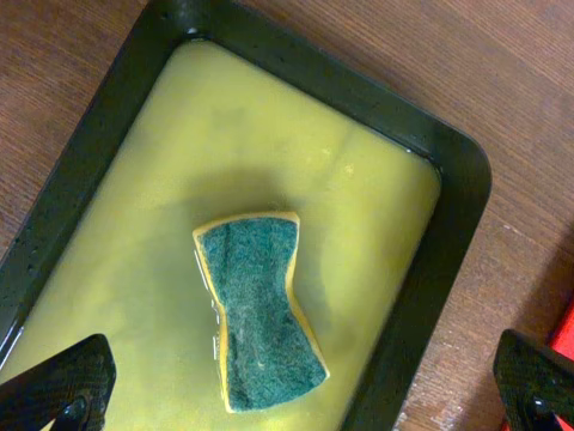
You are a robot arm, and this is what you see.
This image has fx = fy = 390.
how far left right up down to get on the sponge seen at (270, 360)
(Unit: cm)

1.7 cm left, 7.0 cm down.

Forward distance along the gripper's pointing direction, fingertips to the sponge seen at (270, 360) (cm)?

About 6.5 cm.

